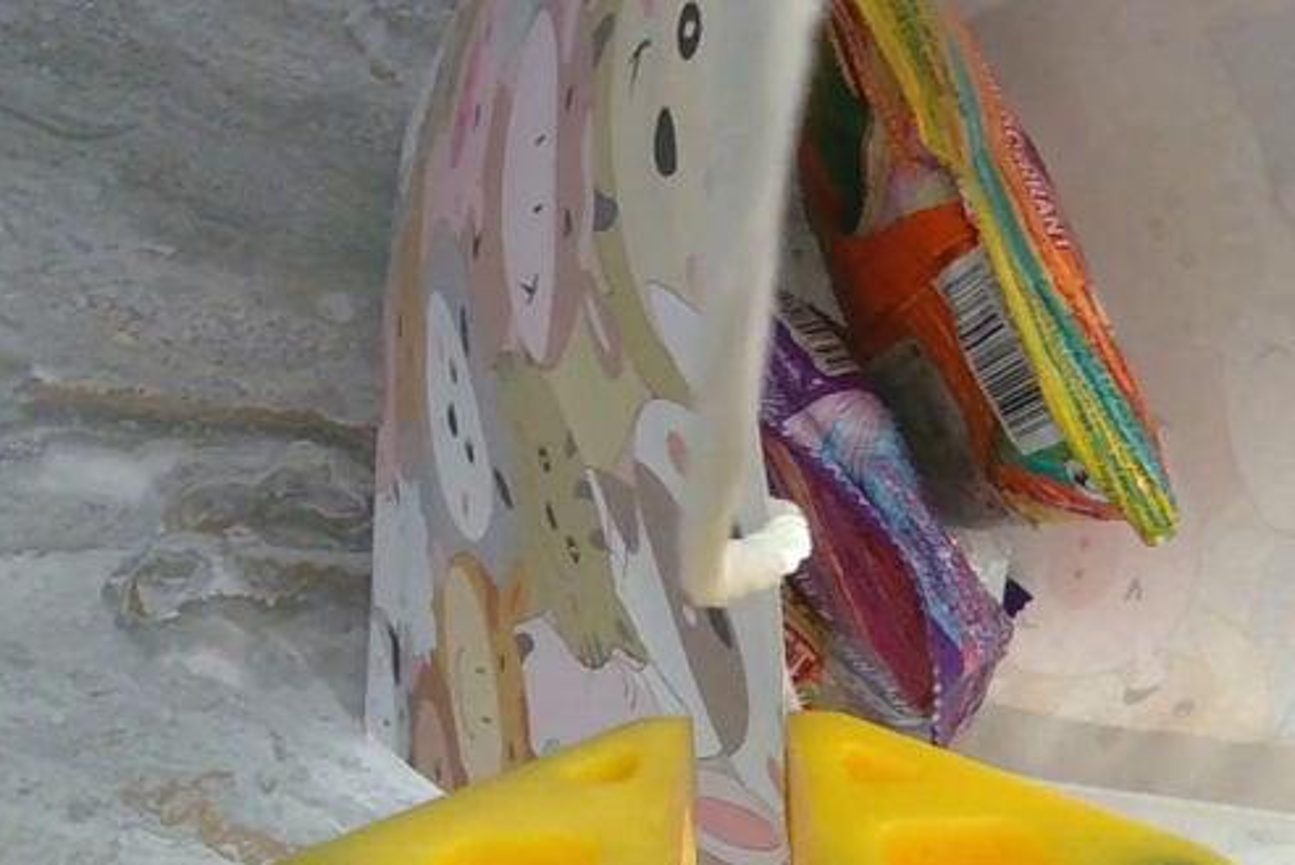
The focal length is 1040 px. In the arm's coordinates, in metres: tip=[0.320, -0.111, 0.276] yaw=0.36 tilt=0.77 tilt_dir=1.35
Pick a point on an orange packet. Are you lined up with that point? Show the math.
Orange packet: pixel (918, 316)
Going straight down, the gripper lands at: (343, 622)
Gap right in the image ≈ 0.082 m
Gap up in the image ≈ 0.066 m
Image right, in the arm's axes = (cos(yaw), sin(yaw)) = (cos(0.36), sin(0.36)) = (0.936, 0.352)
Image up, in the arm's axes = (-sin(yaw), cos(yaw)) = (-0.352, 0.936)
Move = gap right × image right + gap up × image up = 0.082 × (0.936, 0.352) + 0.066 × (-0.352, 0.936) = (0.054, 0.091) m
New position = tip + move = (0.320, -0.111) + (0.054, 0.091) = (0.374, -0.020) m
Length of the move = √(0.054² + 0.091²) = 0.106 m
Lined up (within 0.02 m)? 0.106 ≥ 0.02, so no
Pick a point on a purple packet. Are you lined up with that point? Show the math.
Purple packet: pixel (881, 540)
Going straight down, the gripper lands at: (343, 622)
Gap right in the image ≈ 0.069 m
Gap up in the image ≈ 0.022 m
Image right, in the arm's axes = (cos(yaw), sin(yaw)) = (cos(0.36), sin(0.36)) = (0.936, 0.352)
Image up, in the arm's axes = (-sin(yaw), cos(yaw)) = (-0.352, 0.936)
Move = gap right × image right + gap up × image up = 0.069 × (0.936, 0.352) + 0.022 × (-0.352, 0.936) = (0.057, 0.045) m
New position = tip + move = (0.320, -0.111) + (0.057, 0.045) = (0.377, -0.066) m
Length of the move = √(0.057² + 0.045²) = 0.073 m
Lined up (within 0.02 m)? 0.073 ≥ 0.02, so no
